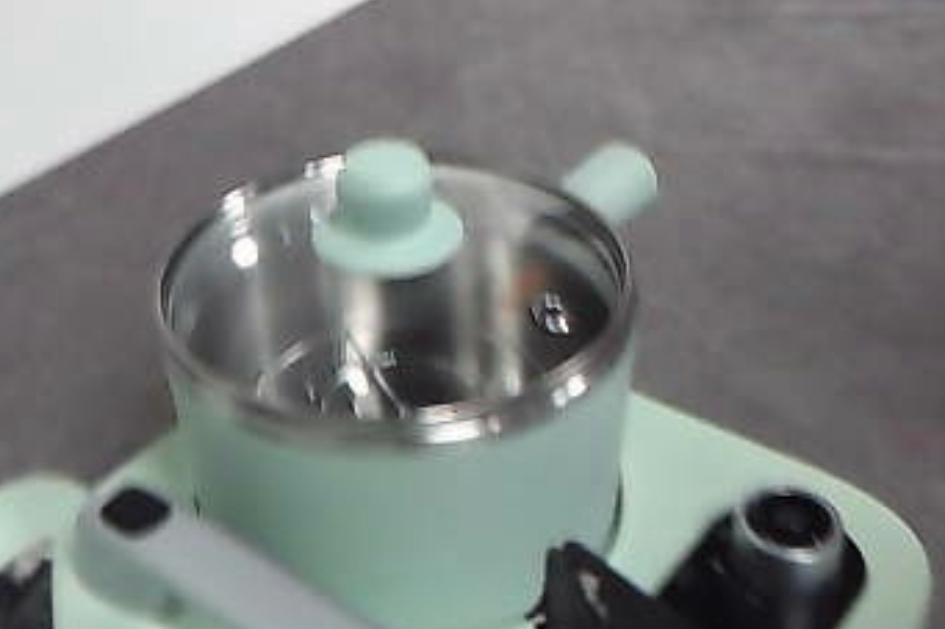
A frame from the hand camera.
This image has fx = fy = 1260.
Need the closer of the mint-green knob near (386, 228) and the lid to the camera.
(a) the mint-green knob
(b) the lid
a
Not the length, the width: how wide is the mint-green knob near (386, 228)?
(a) 1.7 inches
(b) 3.7 inches
(c) 2.5 inches
a
